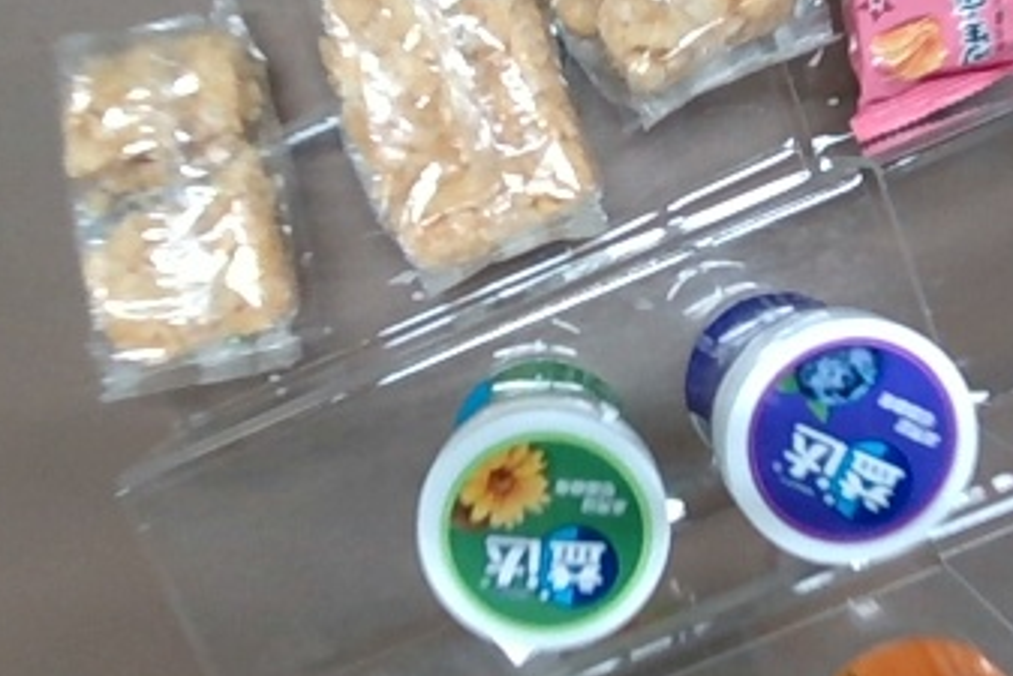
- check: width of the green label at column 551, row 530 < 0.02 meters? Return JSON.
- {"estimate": false}
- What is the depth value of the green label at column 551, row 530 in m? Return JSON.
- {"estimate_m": 0.249}
